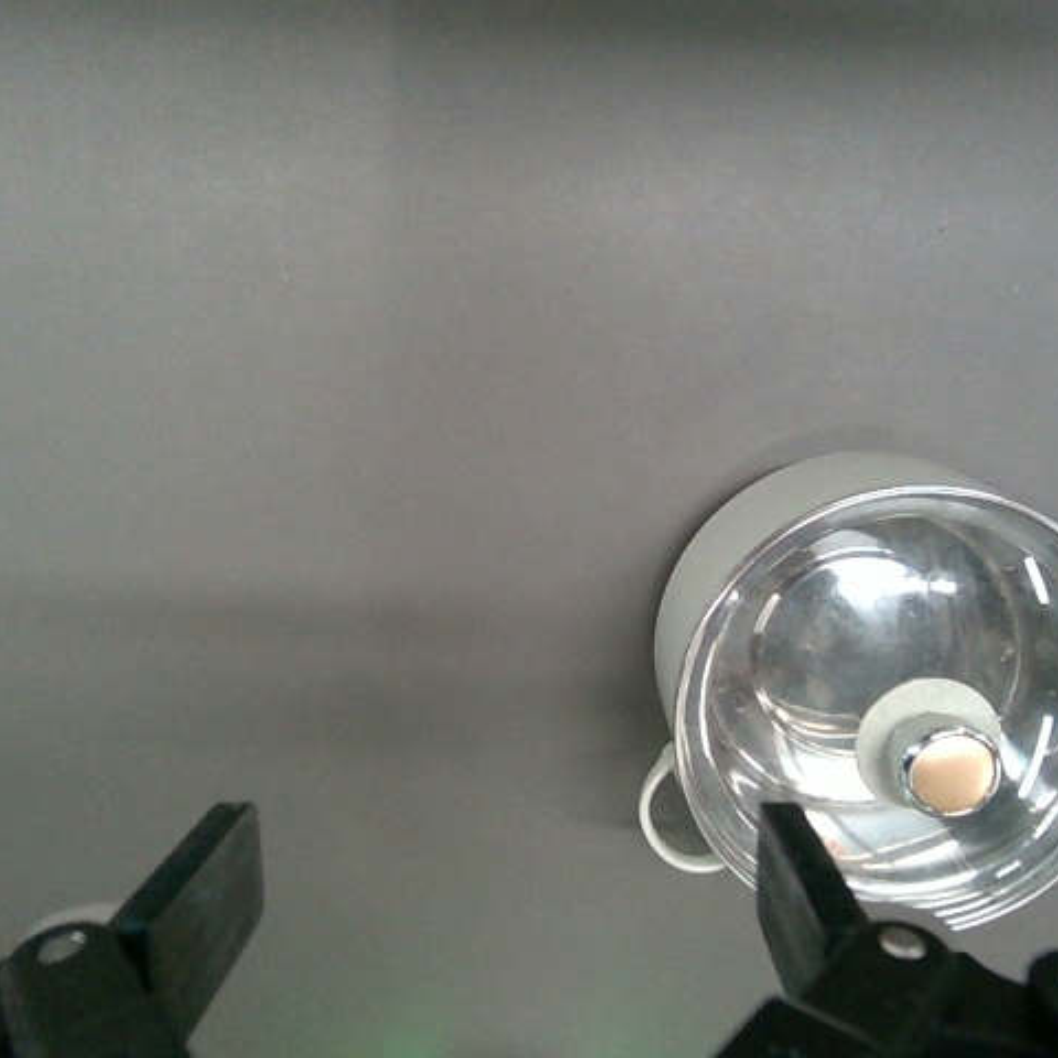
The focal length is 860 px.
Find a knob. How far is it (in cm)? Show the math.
Location: (940, 763)
Edge pixels: (921, 805), (987, 739)
Apparent size = √((987 − 921)² + (805 − 739)²) = 93 px
Physical size ≈ 4.2 cm
Distance from the camera = focal length × physical size / apparent size = 860 × 4.2 / 93 = 38.8 cm
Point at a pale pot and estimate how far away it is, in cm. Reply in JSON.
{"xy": [785, 516], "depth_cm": 43.8}
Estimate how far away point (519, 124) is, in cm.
51.2
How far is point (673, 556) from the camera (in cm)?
56.2
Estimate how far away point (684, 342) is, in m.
0.534
